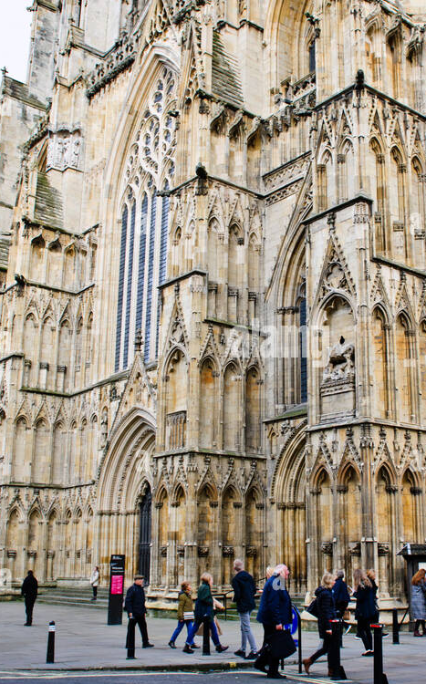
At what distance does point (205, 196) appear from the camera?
26.0 meters

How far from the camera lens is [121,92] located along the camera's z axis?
37.1m

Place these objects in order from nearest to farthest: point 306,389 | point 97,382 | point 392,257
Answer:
point 392,257 < point 306,389 < point 97,382

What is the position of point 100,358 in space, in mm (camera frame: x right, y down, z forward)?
(-4744, 746, 34041)

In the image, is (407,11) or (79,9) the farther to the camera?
(79,9)

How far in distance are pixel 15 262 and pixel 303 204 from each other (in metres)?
17.0

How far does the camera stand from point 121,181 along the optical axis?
119ft

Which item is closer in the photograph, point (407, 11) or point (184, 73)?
point (407, 11)

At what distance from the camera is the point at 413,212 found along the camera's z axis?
70.7ft

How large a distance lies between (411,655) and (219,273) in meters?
15.2

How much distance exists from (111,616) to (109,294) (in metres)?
17.4

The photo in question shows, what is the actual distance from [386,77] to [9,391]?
69.5 feet

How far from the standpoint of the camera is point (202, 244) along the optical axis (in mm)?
25521

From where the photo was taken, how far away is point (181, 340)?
25.0m

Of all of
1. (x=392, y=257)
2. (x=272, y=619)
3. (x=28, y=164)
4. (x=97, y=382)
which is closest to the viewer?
(x=272, y=619)

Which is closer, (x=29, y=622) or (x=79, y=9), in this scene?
(x=29, y=622)

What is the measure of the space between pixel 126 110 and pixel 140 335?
11.1 metres

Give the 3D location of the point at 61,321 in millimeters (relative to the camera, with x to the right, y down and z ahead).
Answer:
(-6871, -901, 36766)

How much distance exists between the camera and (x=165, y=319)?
25.9m

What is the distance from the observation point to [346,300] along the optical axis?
786 inches

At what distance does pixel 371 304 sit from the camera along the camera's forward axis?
19488 mm

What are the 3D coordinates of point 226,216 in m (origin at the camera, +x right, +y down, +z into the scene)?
(0.48, -4.15, 26.49)

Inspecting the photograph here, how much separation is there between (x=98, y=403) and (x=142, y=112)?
13.2 metres
